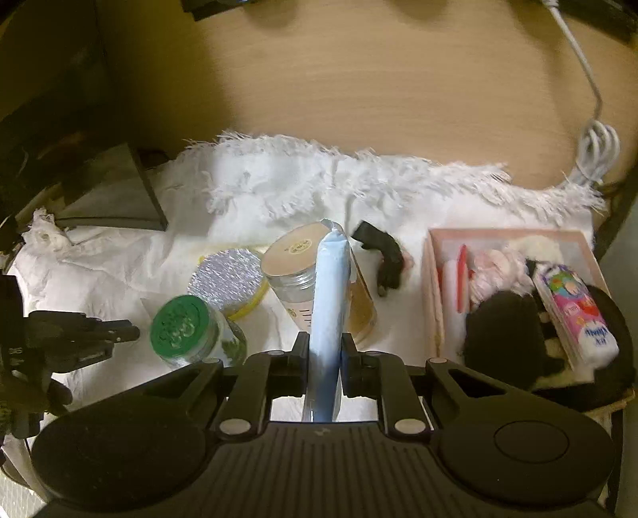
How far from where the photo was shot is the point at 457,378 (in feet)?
0.255

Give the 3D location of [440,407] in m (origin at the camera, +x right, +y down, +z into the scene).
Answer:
(0.031, 0.036, 0.069)

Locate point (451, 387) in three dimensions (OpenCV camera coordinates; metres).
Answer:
(0.033, 0.030, 0.069)

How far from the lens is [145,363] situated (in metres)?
0.290

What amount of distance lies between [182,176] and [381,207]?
267mm

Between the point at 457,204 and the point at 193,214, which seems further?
the point at 193,214

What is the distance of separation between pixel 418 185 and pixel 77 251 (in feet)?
1.791

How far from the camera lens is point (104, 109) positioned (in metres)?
0.228

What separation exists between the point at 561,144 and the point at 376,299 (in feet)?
0.931

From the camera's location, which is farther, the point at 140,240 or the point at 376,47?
the point at 140,240

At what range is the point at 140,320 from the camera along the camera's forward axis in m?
0.329

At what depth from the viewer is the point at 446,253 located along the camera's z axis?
278 mm

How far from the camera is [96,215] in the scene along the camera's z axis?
36.4 cm

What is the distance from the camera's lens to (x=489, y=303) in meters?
0.210

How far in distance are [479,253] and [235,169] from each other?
0.967ft

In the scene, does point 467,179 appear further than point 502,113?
Yes

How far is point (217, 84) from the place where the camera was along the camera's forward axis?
30.2 centimetres
